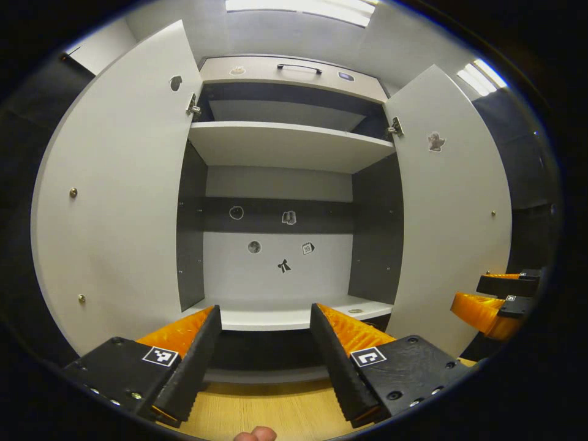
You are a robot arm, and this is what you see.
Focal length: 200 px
If you measured straight from the shoe cabinet at (285, 150) to the spot at (256, 228) with a ruler, what would you get (cm)? -> Around 26.3cm, point to point.
In terms of depth, which comes first from the camera: the shoe cabinet at (285, 150) or the spot at (352, 293)? -> The shoe cabinet at (285, 150), it seems.
Is distance camera to the spot at (173, 113) smaller than 50cm? -> yes
Which is closest to the camera between the spot at (213, 158) and the spot at (256, 228)? -> Should be the spot at (213, 158).
